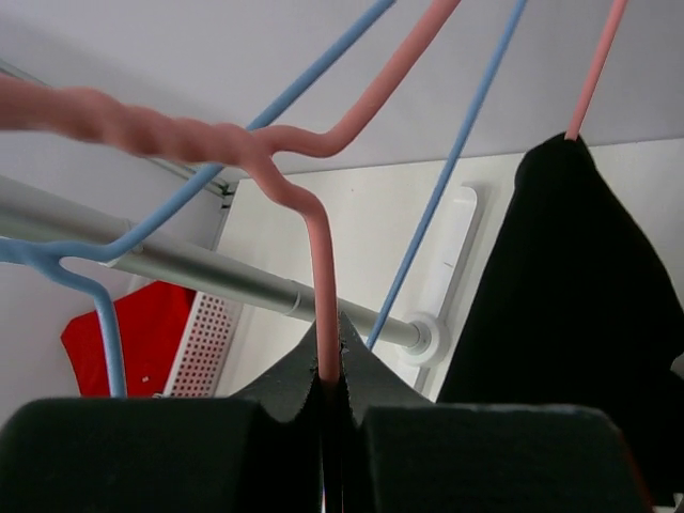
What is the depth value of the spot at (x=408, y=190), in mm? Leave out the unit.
562
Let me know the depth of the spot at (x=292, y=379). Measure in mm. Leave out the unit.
87
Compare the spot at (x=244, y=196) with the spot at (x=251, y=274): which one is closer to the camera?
spot at (x=251, y=274)
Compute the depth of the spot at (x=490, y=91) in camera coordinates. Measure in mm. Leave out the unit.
389
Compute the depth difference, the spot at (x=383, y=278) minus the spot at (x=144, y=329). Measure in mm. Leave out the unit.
-158
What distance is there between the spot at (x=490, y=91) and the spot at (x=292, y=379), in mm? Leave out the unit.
383
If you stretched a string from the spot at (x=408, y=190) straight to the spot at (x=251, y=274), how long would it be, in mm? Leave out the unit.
370
